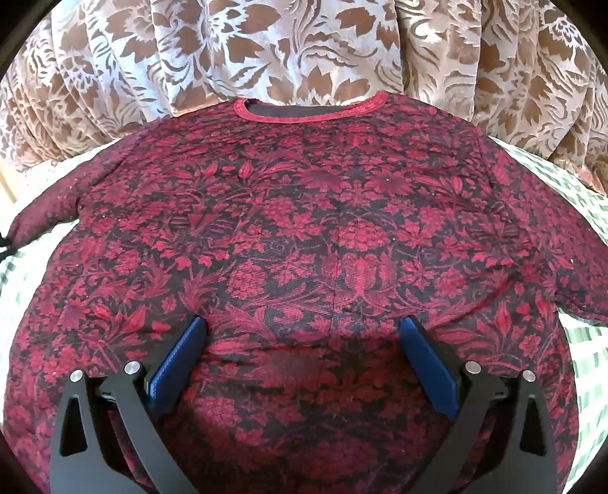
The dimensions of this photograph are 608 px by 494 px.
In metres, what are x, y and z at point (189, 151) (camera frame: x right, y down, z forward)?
(-0.102, -0.090, 0.175)

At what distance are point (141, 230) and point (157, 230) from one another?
0.014 metres

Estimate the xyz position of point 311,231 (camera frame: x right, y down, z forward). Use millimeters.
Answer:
(3, -11, 120)

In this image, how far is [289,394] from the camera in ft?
0.259

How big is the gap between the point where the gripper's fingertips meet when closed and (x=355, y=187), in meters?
0.083

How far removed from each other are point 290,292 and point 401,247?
5.9cm

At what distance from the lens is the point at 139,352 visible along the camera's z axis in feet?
0.261

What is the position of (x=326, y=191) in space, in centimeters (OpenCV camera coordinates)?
(1.3, -3.7, 13.6)

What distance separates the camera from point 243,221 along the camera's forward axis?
0.125 metres

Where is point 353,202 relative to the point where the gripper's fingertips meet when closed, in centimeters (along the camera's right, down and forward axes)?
(2.7, -6.5, 0.1)

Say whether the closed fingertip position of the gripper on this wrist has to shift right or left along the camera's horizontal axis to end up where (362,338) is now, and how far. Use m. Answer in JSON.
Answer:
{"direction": "right", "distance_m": 0.023}

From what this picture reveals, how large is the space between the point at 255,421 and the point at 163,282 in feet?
0.261

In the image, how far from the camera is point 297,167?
0.150 m

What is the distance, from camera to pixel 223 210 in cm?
13.0

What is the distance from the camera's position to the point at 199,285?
0.103 metres

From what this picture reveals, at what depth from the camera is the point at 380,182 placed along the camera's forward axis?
0.138 m

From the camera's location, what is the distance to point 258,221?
0.124 m

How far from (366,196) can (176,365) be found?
0.424ft

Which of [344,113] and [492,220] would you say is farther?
[344,113]

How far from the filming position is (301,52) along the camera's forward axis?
0.788 feet

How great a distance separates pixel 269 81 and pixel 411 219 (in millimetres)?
309

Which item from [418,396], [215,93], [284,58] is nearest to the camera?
[418,396]

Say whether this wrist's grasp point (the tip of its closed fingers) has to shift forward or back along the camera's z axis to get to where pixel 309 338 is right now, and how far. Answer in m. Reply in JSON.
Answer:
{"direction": "back", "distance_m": 0.037}

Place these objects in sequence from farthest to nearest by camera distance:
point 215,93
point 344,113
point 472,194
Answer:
point 215,93
point 344,113
point 472,194

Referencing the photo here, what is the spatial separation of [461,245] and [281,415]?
0.399 feet

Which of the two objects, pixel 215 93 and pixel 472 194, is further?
pixel 215 93

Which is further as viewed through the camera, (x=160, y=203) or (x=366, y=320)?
(x=160, y=203)
